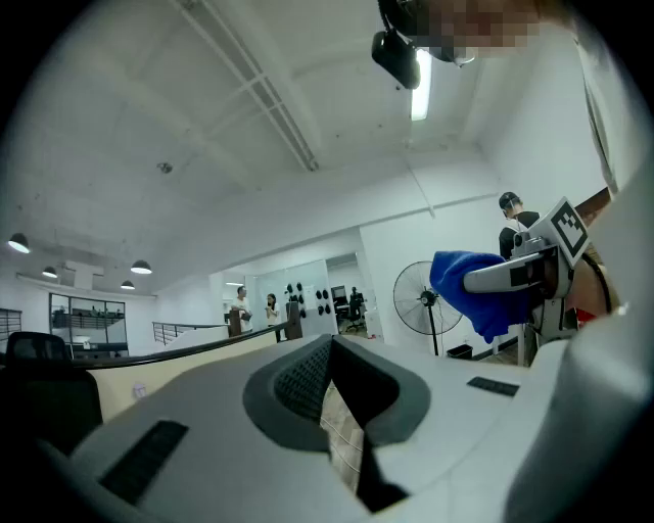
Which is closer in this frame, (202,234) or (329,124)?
(329,124)

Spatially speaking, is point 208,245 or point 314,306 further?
point 314,306

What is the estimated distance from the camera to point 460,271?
0.143 meters

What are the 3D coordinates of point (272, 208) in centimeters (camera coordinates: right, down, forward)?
(-101.7, -92.5, 259.4)

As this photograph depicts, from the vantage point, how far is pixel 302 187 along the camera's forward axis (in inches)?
97.04

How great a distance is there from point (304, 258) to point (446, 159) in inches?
155.44

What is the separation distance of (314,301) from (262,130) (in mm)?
3935

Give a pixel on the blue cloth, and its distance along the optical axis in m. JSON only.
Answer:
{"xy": [451, 272], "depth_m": 0.150}

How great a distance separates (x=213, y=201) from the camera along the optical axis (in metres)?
2.887

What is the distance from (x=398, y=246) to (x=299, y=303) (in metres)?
3.268

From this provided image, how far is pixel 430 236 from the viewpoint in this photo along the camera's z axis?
1.788m

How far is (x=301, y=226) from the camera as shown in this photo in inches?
92.24

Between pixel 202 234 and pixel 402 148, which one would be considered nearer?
pixel 402 148

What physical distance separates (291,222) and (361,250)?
214.4 centimetres

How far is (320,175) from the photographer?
2.404 m

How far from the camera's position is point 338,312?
213.66 inches

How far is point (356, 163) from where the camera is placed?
2.242 metres

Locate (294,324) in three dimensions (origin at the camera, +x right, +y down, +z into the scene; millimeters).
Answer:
(-520, 971, 2209)
